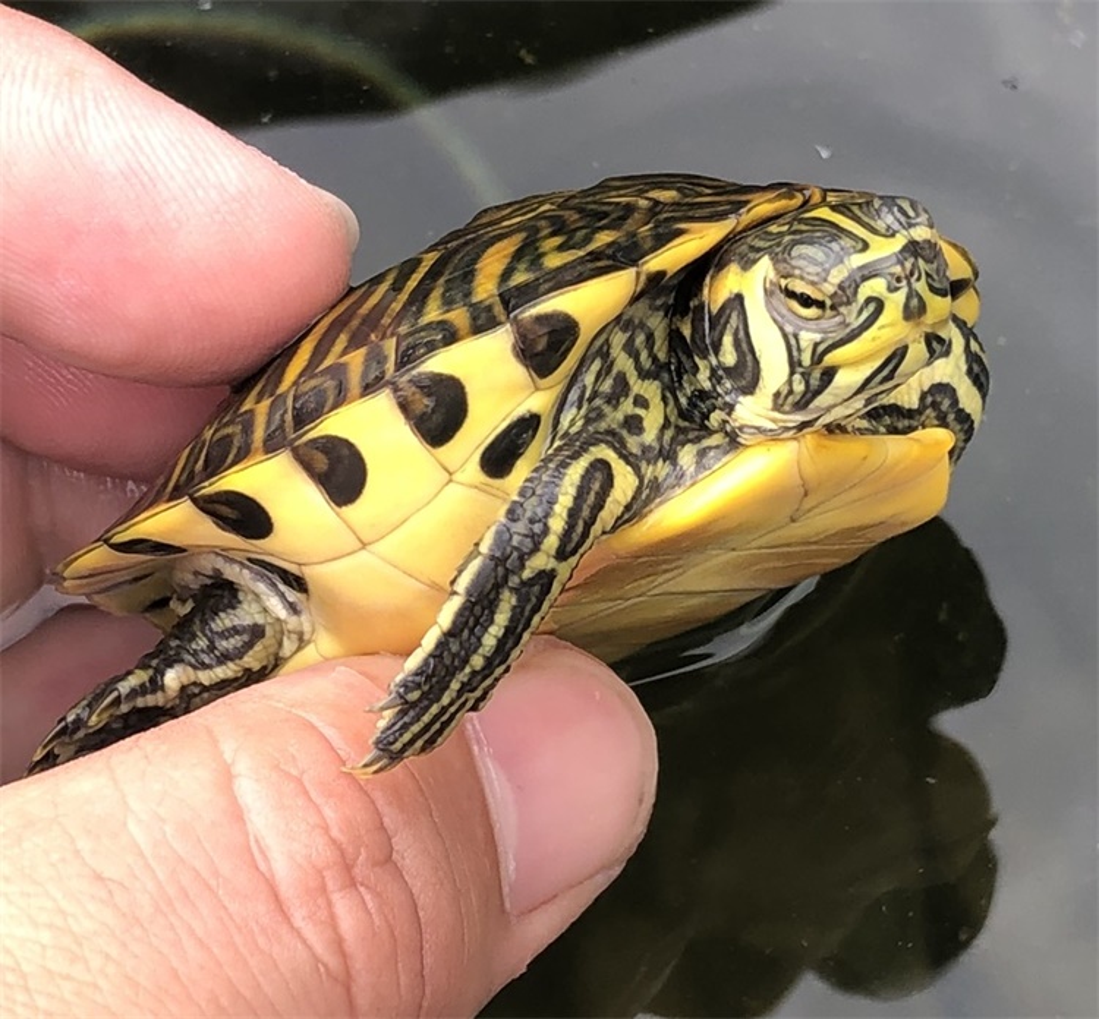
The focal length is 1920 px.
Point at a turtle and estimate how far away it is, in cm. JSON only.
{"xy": [550, 451], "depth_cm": 10.9}
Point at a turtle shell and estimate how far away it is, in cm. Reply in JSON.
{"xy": [475, 425], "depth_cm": 10.8}
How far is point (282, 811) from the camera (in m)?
0.103
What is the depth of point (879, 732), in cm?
13.3
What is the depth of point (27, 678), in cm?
14.7
